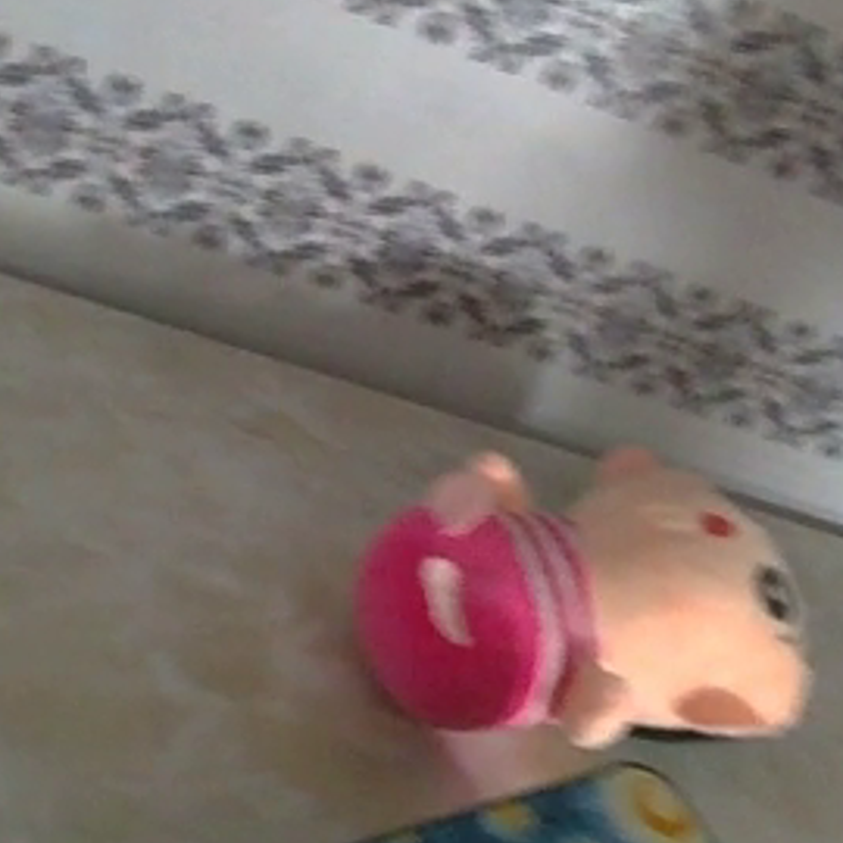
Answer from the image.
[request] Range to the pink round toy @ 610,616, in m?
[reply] The pink round toy @ 610,616 has a depth from the camera of 0.444 m.
